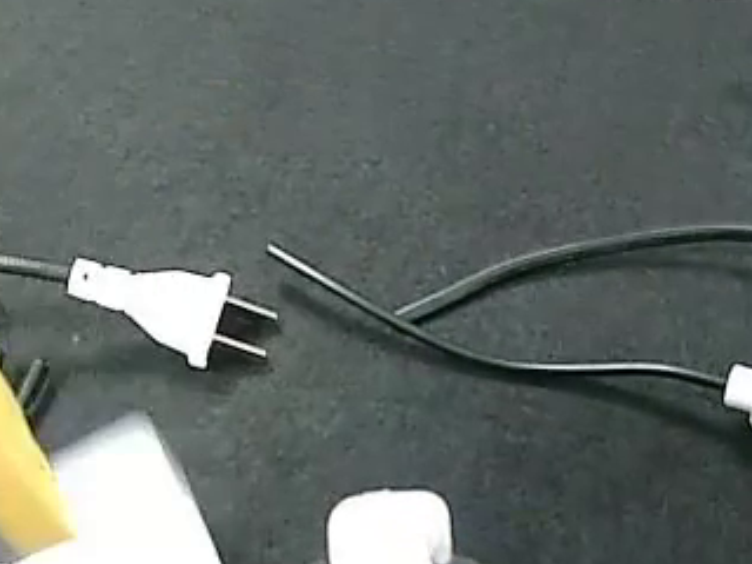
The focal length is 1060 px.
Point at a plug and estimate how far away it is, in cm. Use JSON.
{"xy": [182, 306], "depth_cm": 27.1}
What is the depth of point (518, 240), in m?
0.301
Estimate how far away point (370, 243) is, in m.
0.300
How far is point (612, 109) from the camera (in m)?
0.325
